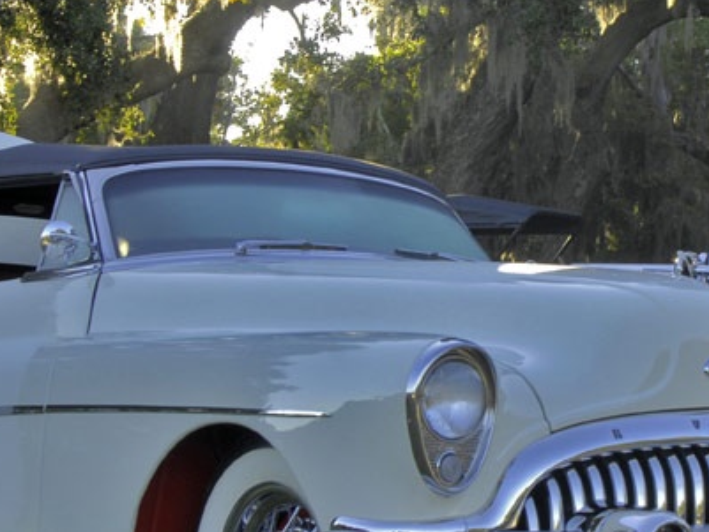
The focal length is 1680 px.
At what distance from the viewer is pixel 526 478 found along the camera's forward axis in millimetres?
3791

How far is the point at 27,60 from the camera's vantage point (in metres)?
20.7

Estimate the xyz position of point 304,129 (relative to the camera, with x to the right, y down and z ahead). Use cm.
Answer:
(-69, -192, 2376)

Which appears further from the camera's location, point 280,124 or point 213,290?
point 280,124

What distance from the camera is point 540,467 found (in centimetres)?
380

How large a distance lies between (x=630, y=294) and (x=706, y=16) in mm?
20835

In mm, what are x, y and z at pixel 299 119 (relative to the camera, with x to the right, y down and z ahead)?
(-749, -2025, 23292)

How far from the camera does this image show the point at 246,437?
4.35 metres

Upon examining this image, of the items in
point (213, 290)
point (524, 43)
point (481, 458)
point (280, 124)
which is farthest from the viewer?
point (280, 124)

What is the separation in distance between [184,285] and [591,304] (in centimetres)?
116

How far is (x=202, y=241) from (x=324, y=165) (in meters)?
0.68

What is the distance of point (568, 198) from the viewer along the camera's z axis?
23360mm

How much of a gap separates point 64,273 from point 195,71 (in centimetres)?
1858

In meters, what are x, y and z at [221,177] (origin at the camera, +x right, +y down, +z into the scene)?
(-0.42, -0.28, 5.43)

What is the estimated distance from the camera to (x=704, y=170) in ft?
90.3

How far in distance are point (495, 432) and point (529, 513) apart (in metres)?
0.20

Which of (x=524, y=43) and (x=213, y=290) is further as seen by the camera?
(x=524, y=43)

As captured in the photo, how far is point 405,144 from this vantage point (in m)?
26.4

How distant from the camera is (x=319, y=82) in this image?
861 inches

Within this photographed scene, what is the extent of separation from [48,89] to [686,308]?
16.2m

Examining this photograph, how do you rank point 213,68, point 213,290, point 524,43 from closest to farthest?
point 213,290 < point 524,43 < point 213,68

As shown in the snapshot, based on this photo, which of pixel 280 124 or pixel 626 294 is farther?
pixel 280 124

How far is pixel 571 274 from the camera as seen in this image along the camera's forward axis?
450 centimetres
